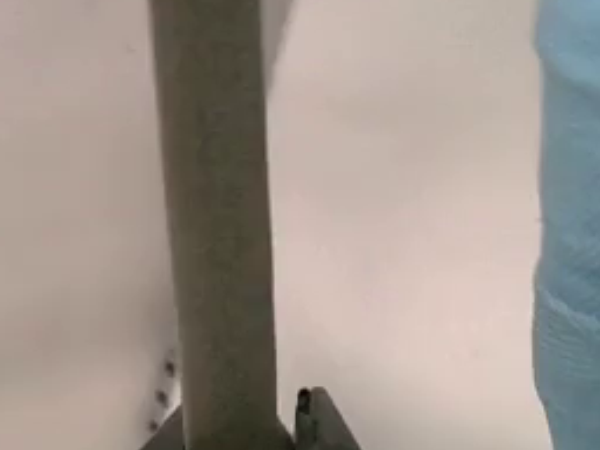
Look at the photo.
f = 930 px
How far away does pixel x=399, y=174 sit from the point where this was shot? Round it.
24 inches
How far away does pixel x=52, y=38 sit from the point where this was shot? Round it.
29 inches
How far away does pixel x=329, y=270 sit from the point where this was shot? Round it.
26 inches
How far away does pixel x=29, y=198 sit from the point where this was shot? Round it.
30 inches
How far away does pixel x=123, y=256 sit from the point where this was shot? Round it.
32 inches
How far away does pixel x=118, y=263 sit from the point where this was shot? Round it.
32 inches
